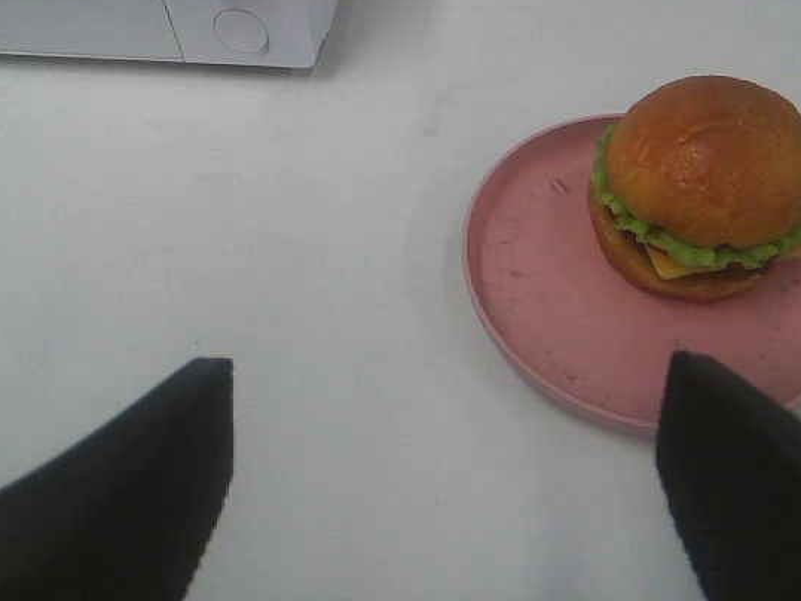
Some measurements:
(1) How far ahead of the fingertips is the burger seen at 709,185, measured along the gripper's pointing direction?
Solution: 23.5 cm.
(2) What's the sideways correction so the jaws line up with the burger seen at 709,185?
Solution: 13.1 cm right.
